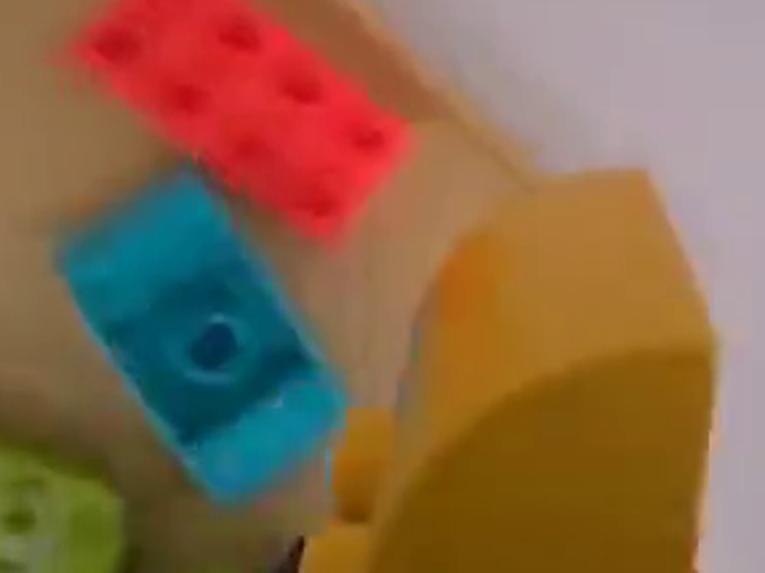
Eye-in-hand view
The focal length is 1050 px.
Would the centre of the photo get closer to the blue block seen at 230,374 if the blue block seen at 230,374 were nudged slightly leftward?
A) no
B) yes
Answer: A
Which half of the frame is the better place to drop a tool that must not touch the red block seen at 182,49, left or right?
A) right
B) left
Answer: A
